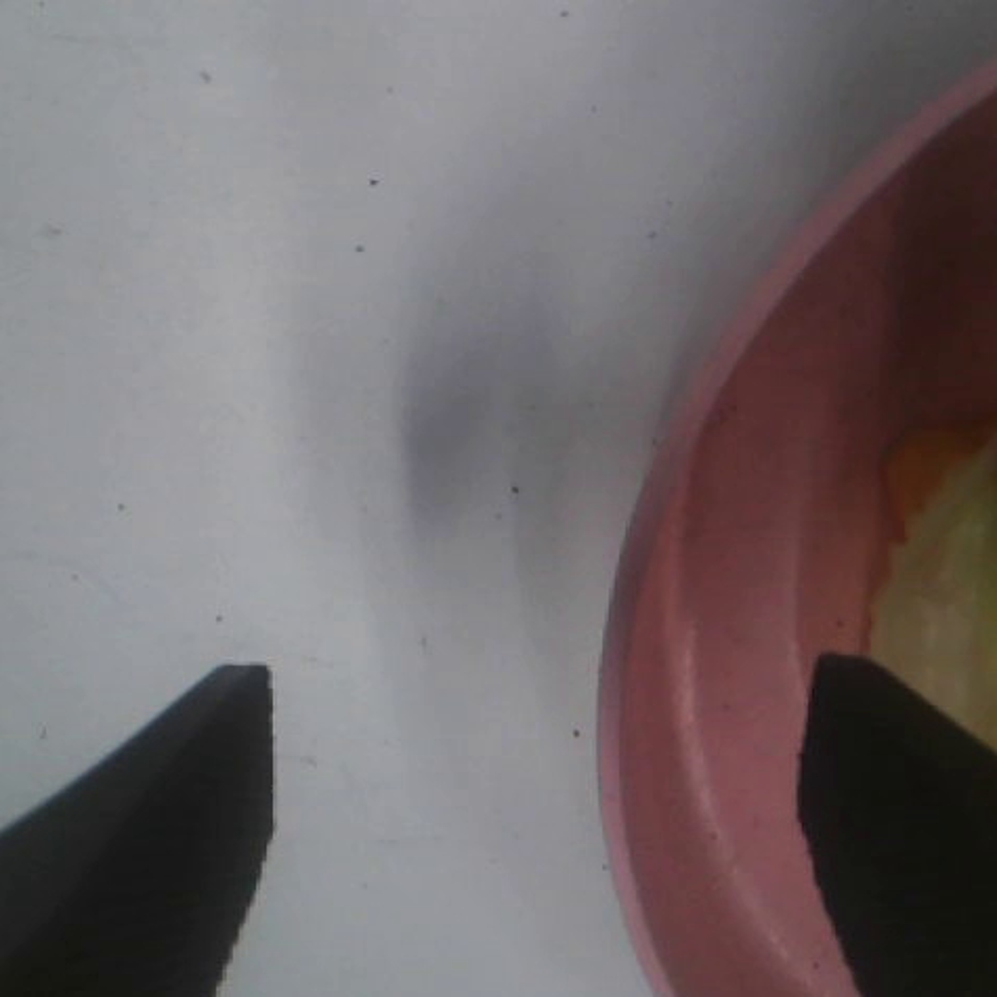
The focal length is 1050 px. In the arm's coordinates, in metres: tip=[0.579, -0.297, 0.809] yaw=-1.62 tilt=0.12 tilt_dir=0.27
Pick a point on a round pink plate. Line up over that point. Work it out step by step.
Round pink plate: at (935, 284)
Going straight down, the gripper lands at: (542, 581)
Offset right in the picture ≈ 0.056 m
Offset up in the picture ≈ 0.048 m
Picture right, in the arm's axes = (cos(yaw), sin(yaw)) = (cos(-1.62), sin(-1.62)) = (-0.049, -0.999)
Picture up, in the arm's axes = (-sin(yaw), cos(yaw)) = (0.999, -0.049)
Move = offset right × picture right + offset up × picture up = 0.056 × (-0.049, -0.999) + 0.048 × (0.999, -0.049) = (0.045, -0.058) m
New position = tip + move = (0.579, -0.297) + (0.045, -0.058) = (0.624, -0.355) m
Length of the move = √(0.045² + (-0.058)²) = 0.073 m
Lined up before moving (within 0.02 m)? 0.073 ≥ 0.02, so no
